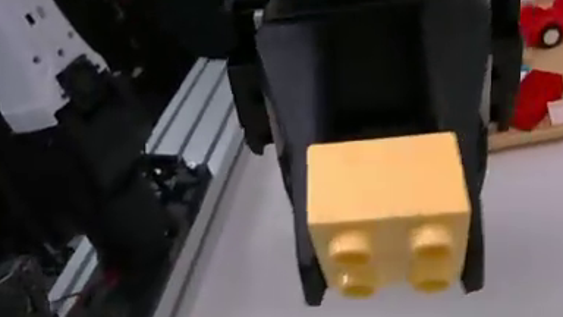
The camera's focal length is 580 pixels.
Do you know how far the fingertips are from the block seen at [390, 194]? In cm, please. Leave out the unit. 2.6
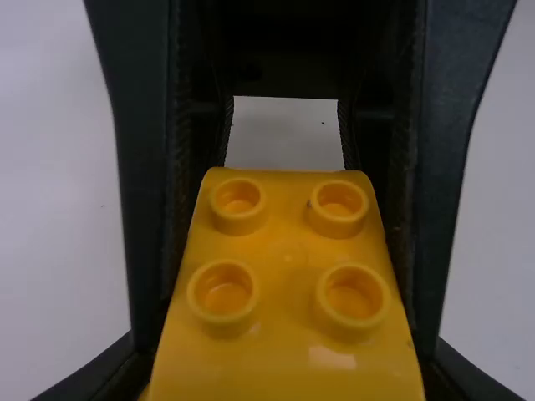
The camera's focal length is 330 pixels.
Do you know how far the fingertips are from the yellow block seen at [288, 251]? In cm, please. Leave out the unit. 4.7
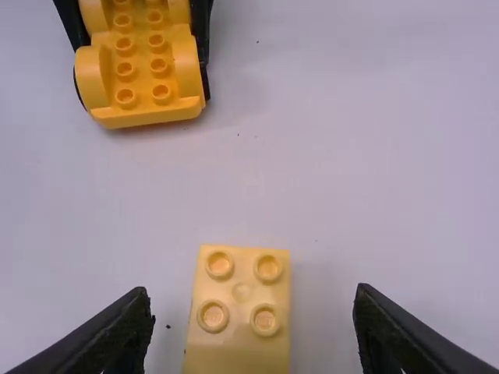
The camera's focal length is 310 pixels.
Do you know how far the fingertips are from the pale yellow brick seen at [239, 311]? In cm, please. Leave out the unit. 0.6
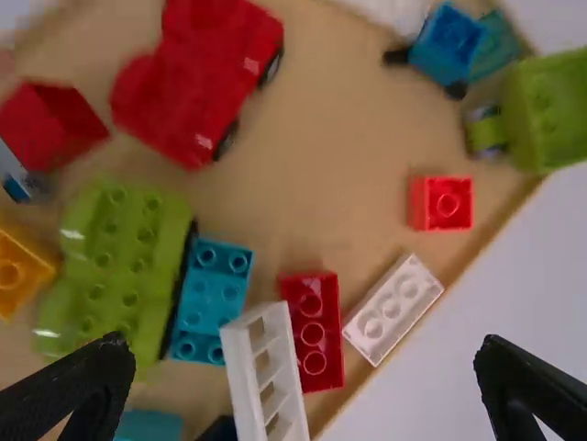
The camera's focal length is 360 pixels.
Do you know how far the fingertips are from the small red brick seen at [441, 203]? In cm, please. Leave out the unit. 15.5
